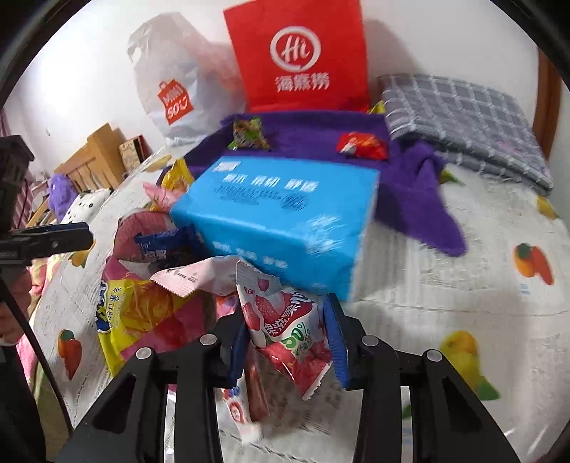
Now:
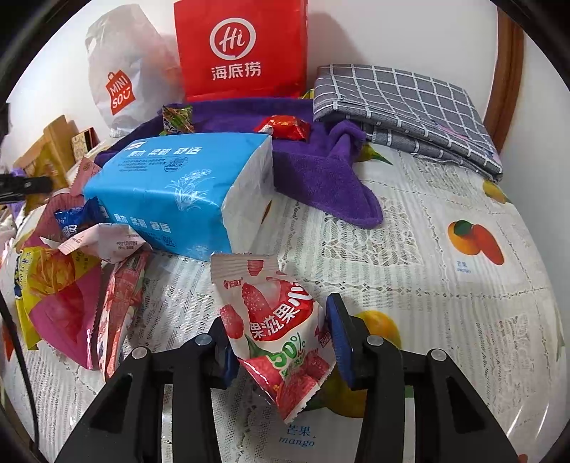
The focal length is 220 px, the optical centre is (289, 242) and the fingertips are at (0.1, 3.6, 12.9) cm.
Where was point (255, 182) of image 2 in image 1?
[369, 221]
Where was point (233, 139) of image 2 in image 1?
[344, 175]
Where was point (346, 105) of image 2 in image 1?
[421, 126]
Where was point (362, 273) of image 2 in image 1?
[454, 298]
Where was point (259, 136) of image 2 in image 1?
[368, 172]
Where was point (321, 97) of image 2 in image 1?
[395, 115]
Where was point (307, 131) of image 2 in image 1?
[386, 150]
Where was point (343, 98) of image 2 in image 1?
[417, 118]
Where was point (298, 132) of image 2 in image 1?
[380, 152]
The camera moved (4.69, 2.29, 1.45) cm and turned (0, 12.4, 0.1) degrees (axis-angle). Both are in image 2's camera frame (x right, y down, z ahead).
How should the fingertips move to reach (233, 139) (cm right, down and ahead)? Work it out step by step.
Match in image 1: (344, 175)
Lens distortion: too large to triangulate
Depth by eye ≈ 14.1 cm
Right of the camera ≈ -4.0 cm
Down from the camera ≈ -7.4 cm
From the fingertips = (right, down, depth) − fingertips = (-4.0, -7.4, 14.1) − (0.1, 3.6, 12.9) = (-4.1, -11.0, 1.2) cm
Would the fingertips close on that exact spot? no
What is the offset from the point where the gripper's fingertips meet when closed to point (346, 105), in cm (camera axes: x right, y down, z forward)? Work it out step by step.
Match in image 1: (421, 126)
Lens distortion: too large to triangulate
Depth by eye ≈ 23.5 cm
Right of the camera ≈ 7.2 cm
Down from the camera ≈ -17.4 cm
From the fingertips = (right, down, depth) − fingertips = (7.2, -17.4, 23.5) − (0.1, 3.6, 12.9) = (7.1, -21.0, 10.6) cm
Would the fingertips close on that exact spot? no
